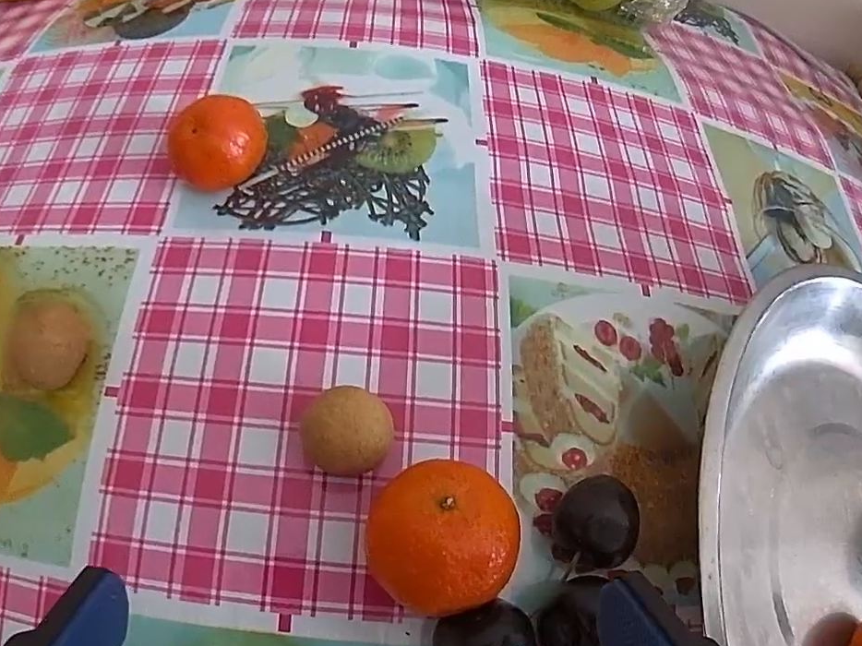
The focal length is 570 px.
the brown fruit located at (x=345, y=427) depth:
15 centimeters.
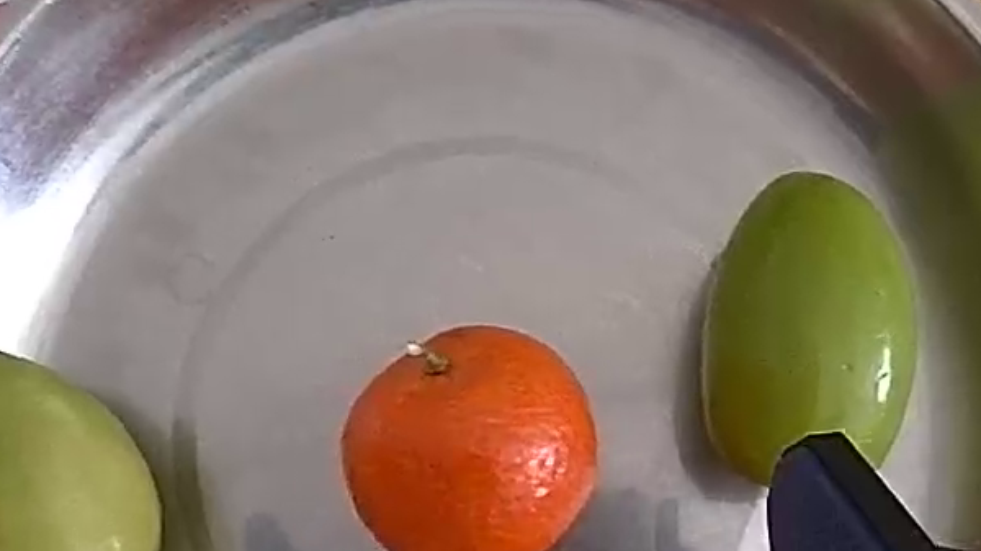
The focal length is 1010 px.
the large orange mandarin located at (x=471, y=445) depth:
14 centimeters.
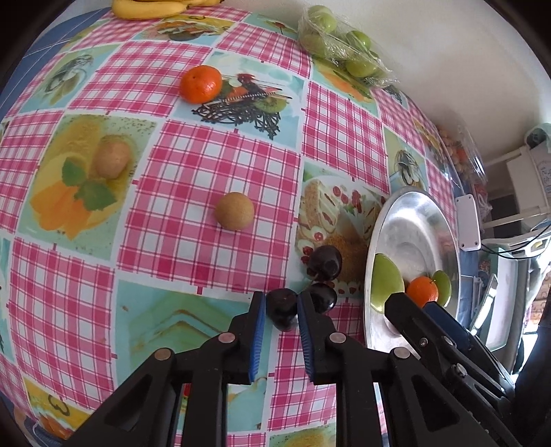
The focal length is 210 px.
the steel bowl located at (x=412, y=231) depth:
24 centimeters.
